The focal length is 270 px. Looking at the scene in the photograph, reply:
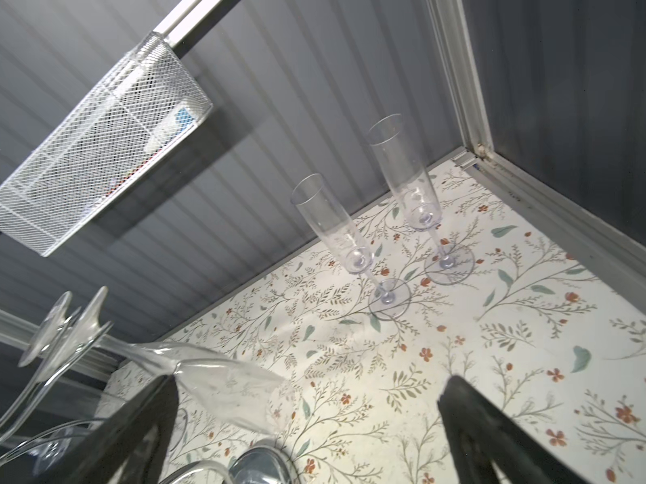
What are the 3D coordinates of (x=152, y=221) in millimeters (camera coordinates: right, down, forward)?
(-387, -43, 595)

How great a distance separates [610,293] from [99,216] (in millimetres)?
845

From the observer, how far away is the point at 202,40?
41.9cm

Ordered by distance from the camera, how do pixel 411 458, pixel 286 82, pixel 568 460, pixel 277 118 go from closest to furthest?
pixel 568 460
pixel 411 458
pixel 286 82
pixel 277 118

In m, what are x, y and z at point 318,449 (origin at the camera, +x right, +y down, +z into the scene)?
(-0.006, 0.265, 0.375)

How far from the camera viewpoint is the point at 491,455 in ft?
0.239

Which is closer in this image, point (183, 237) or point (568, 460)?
point (568, 460)

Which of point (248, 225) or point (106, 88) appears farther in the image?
point (248, 225)

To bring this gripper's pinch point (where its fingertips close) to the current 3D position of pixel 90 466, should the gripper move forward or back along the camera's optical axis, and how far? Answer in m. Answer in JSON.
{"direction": "back", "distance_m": 0.037}

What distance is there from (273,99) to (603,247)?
1.711 ft

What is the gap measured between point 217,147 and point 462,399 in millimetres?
550

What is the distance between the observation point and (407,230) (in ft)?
1.702

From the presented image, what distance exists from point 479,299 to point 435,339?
0.253 ft

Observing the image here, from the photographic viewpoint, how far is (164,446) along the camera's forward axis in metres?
0.085

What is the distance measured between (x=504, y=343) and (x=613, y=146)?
0.238 metres

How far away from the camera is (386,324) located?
1.409ft

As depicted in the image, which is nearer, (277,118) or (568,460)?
(568,460)

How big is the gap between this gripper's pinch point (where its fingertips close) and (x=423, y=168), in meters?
0.276

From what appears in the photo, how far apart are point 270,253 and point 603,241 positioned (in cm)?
60.0

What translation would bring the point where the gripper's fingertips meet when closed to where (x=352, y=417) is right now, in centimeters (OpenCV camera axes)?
(4.5, 17.5, 28.1)

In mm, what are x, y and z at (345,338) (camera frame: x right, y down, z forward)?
(36, 149, 456)

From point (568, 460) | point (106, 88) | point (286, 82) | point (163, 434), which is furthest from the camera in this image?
point (286, 82)

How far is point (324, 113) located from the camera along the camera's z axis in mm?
518

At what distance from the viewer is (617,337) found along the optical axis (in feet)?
0.943

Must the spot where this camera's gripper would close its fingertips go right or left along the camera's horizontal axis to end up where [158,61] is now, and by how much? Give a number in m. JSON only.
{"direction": "left", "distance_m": 0.221}

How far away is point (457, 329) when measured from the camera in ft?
1.215

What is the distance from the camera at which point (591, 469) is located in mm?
249
